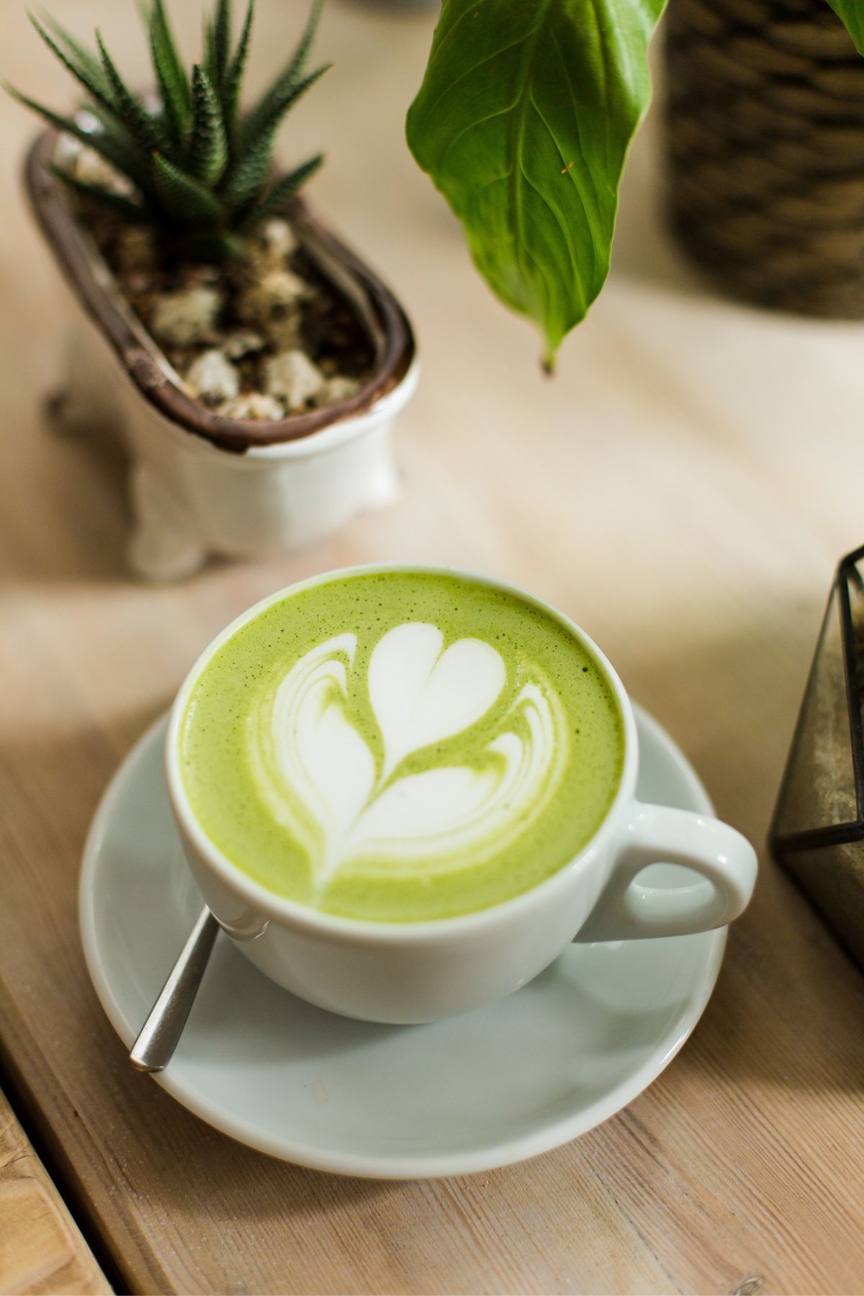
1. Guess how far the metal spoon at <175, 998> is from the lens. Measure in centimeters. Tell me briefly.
The metal spoon at <175, 998> sits 37.3 cm from the camera.
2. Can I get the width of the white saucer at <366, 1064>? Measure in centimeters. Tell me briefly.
Edge to edge, the white saucer at <366, 1064> spans 13.4 cm.
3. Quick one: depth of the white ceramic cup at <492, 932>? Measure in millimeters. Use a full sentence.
From the viewpoint of this photo, the white ceramic cup at <492, 932> is 334 mm away.
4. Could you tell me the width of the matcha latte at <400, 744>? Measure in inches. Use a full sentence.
The physical width of the matcha latte at <400, 744> comes out to 3.9 in.
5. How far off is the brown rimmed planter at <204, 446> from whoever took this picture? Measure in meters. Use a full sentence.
From the viewpoint of this photo, the brown rimmed planter at <204, 446> is 0.435 m away.
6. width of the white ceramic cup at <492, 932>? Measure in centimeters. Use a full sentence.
From the image, the width of the white ceramic cup at <492, 932> is estimated at 9.4 cm.
